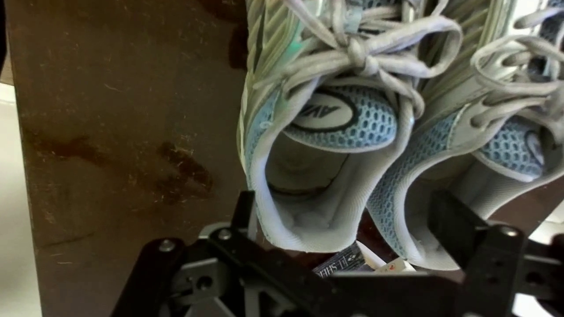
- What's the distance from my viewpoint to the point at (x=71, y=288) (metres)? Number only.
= 0.354
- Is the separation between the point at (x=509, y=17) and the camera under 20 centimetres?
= Yes
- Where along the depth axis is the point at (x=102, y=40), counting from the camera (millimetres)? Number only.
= 219
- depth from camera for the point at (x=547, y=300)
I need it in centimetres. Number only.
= 11.3
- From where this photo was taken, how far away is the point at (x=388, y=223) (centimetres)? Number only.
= 19.8
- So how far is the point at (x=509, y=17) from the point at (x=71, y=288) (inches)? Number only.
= 17.5
